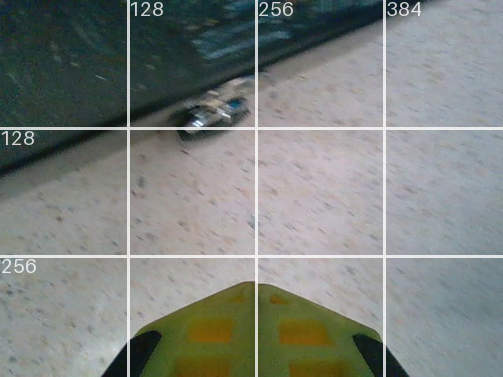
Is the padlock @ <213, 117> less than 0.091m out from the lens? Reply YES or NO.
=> NO
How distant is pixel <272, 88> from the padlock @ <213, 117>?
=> 0.038m
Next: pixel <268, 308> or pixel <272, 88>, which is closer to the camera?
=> Pixel <268, 308>
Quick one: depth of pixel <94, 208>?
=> 0.149m
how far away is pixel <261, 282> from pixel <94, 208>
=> 0.099m
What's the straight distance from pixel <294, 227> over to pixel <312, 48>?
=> 0.105m
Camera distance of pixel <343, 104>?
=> 0.184m
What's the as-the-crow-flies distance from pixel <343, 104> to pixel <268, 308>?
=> 0.145m
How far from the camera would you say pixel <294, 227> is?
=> 0.180m
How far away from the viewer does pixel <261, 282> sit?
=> 0.179m
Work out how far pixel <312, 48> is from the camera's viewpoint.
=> 0.175m
